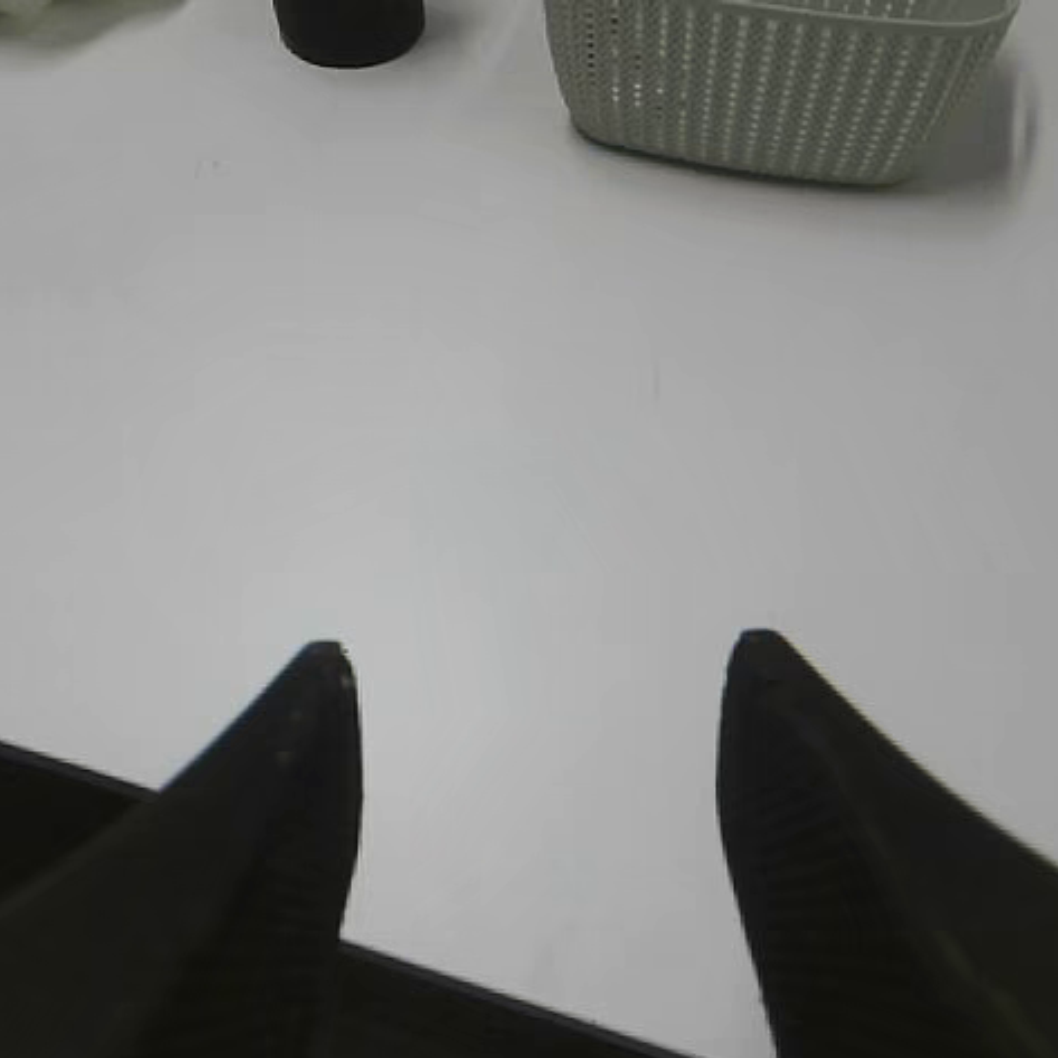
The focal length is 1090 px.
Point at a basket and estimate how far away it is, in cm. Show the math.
Pixel: (777, 86)
Opposite edges: (562, 92), (971, 92)
Apparent size = 971 - 562 = 409 px
Real size: about 17.9 cm
Distance from the camera = focal length * real size / apparent size = 1090 * 17.9 / 409 = 47.7 cm
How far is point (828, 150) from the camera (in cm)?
49.3
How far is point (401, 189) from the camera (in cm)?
51.2
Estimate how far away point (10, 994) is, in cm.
6.1
